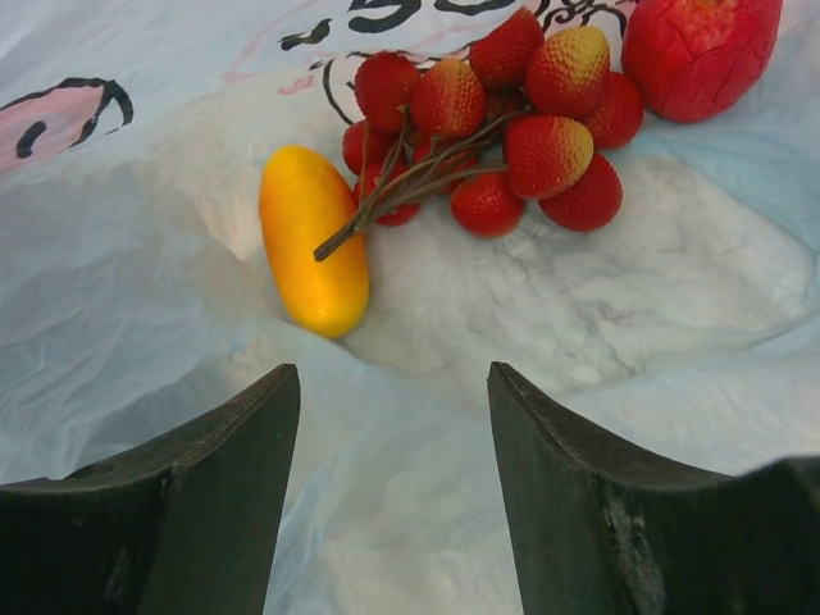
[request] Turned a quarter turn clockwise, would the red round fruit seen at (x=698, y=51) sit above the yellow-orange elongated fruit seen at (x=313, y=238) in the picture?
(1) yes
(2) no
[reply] 2
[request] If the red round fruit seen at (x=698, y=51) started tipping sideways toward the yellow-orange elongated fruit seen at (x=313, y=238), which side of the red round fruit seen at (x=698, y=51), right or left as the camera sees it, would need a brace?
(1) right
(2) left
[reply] 2
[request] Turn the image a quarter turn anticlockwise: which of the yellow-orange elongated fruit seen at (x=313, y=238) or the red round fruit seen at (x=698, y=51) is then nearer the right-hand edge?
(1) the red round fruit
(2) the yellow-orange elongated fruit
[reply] 2
